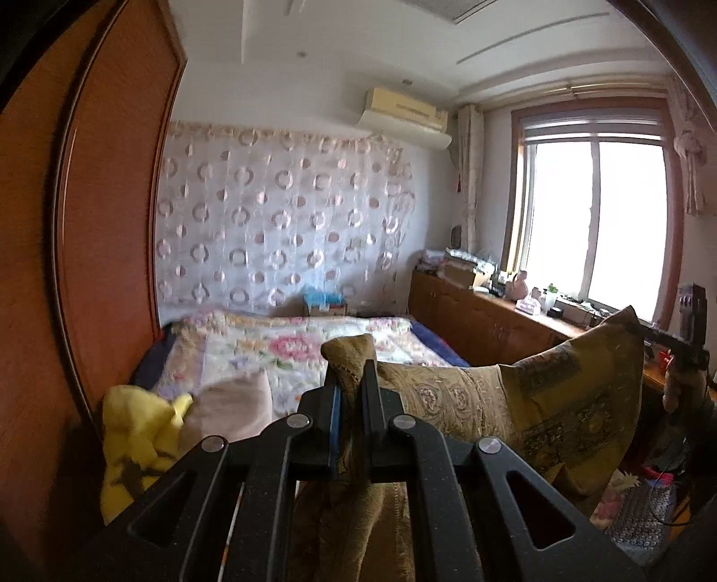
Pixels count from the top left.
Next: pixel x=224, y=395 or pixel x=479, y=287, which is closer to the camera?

Pixel x=224, y=395

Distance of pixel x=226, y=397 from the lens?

43.1 cm

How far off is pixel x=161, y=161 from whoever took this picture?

92.9 cm

